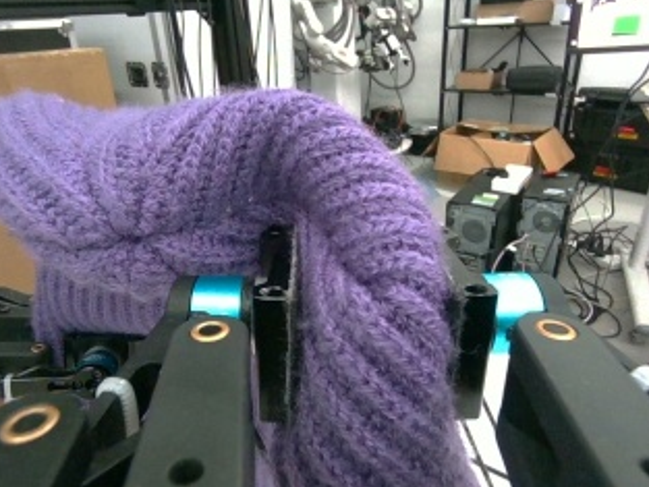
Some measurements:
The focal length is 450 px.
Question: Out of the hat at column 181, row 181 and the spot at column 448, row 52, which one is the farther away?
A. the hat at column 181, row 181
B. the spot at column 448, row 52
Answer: B

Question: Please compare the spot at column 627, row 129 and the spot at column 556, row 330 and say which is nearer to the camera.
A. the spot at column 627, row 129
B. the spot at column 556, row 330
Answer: B

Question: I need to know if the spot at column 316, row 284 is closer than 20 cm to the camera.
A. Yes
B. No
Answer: A

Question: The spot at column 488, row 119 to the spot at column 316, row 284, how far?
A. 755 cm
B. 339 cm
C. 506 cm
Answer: B

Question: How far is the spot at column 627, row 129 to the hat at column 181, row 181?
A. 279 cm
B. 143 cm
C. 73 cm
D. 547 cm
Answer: A

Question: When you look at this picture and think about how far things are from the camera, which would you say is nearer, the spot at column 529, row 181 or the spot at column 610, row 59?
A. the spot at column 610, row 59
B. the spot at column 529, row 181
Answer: B

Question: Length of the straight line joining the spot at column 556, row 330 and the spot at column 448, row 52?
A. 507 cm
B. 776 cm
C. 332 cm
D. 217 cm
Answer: C

